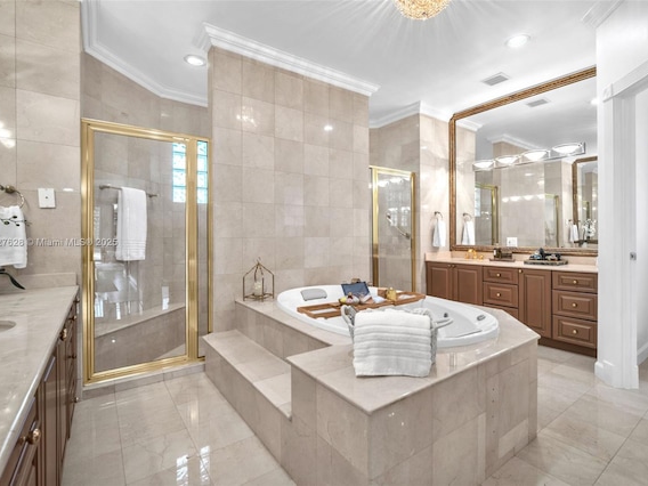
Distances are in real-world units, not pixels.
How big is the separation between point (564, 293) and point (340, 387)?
271 cm

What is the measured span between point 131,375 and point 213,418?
87 cm

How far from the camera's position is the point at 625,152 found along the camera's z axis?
7.48ft

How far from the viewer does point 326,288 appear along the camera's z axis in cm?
327

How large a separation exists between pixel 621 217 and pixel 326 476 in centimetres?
251

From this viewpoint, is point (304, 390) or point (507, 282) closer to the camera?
point (304, 390)

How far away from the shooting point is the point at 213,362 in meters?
2.57

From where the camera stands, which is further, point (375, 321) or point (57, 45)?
point (57, 45)

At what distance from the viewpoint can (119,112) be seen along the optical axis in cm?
321

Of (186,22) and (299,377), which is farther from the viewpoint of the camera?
(186,22)

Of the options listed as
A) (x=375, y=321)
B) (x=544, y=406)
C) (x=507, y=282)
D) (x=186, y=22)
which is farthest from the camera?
(x=507, y=282)

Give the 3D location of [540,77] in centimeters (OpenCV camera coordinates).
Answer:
(221, -169, 341)

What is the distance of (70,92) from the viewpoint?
2274mm

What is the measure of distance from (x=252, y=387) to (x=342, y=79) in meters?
3.01

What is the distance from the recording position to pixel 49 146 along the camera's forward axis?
2213 millimetres

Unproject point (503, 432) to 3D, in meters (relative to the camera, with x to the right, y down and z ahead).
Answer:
(0.85, 0.90, 1.58)

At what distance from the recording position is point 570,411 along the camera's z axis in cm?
205

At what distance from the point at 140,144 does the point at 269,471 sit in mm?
2409

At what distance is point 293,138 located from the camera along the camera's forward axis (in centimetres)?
325

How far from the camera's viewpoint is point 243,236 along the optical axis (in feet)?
9.76

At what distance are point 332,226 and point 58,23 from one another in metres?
2.51

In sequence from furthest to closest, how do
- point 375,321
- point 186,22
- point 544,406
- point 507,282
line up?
point 507,282 > point 186,22 > point 544,406 > point 375,321

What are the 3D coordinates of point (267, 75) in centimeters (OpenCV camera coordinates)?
(-50, -151, 310)
